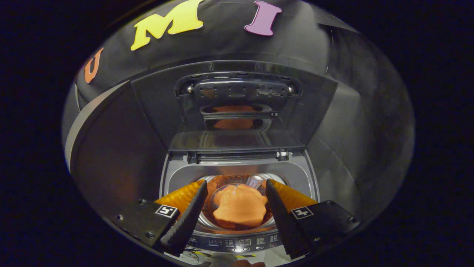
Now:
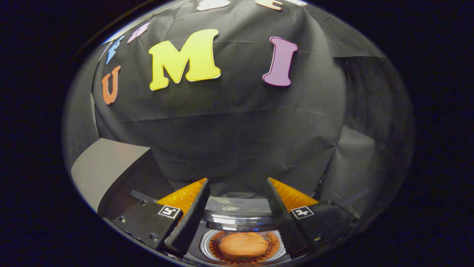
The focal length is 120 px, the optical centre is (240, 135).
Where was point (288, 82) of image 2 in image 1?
[270, 33]
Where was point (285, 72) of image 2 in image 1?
[268, 25]
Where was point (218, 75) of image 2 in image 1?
[201, 25]
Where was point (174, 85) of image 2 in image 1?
[155, 41]
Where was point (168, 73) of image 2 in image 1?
[150, 34]
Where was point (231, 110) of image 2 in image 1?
[212, 54]
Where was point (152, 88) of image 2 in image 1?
[132, 48]
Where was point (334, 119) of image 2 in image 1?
[317, 67]
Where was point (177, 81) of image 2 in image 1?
[158, 37]
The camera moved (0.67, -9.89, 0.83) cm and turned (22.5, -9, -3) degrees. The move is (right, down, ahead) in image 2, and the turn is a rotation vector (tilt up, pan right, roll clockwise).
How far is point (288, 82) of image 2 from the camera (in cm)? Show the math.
Match in image 1: (270, 33)
Lens distortion: too large to triangulate
Depth by eye ≈ 45.8 cm
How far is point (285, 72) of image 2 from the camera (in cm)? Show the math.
Match in image 1: (268, 25)
Lens distortion: too large to triangulate
Depth by eye ≈ 42.7 cm
